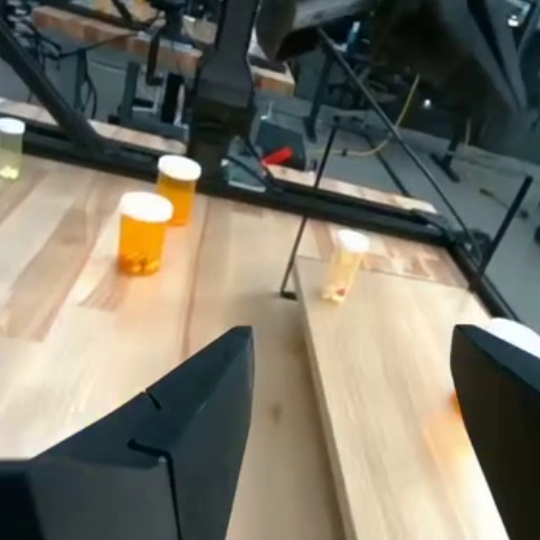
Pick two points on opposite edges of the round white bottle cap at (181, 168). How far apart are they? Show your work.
Actual size ≈ 4.6 cm
Endpoints: (158, 160), (199, 174)
Apparent size = √((199 - 158)² + (174 - 160)²) = 43 px
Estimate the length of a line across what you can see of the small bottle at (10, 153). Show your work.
Actual size ≈ 6.5 cm
Endpoints: (10, 118), (10, 179)
Apparent size = 179 - 118 = 61 px
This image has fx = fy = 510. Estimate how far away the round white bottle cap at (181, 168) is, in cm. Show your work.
Distance = focal length × actual size / apparent size = 510 × 4.6 / 43 = 54.6 cm
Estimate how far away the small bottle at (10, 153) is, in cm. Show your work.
Distance = focal length × actual size / apparent size = 510 × 6.5 / 61 = 54.3 cm
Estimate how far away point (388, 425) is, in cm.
32.7
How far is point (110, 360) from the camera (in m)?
0.365
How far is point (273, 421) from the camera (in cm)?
36.2
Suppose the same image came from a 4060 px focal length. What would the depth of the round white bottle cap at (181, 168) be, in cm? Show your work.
Distance = focal length × actual size / apparent size = 4060 × 4.6 / 43 = 434.3 cm
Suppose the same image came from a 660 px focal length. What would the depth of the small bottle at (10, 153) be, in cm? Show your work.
Distance = focal length × actual size / apparent size = 660 × 6.5 / 61 = 70.3 cm
